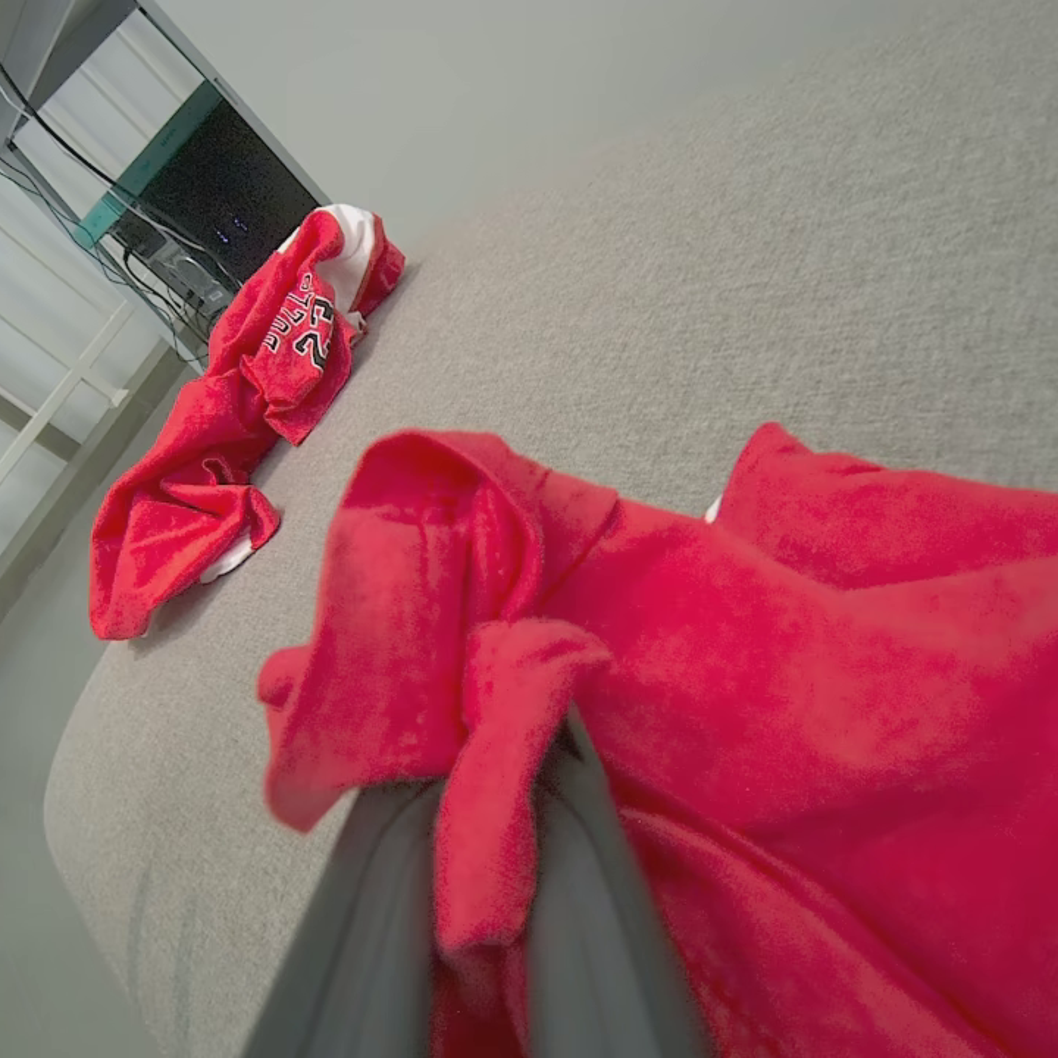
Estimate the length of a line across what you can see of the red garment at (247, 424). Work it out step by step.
Real span ≈ 28.4 cm
Endpoints: (109, 639), (379, 220)
Apparent span = sqrt((379 - 109)^2 + (639 - 220)^2) = 498 px
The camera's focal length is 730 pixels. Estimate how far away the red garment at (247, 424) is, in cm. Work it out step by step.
Distance = focal length * real span / apparent span = 730 * 28.4 / 498 = 41.6 cm
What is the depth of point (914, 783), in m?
0.096
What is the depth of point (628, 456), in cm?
21.3
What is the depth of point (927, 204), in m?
0.202
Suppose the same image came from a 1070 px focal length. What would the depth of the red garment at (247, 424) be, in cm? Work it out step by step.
Distance = focal length * real span / apparent span = 1070 * 28.4 / 498 = 61.0 cm
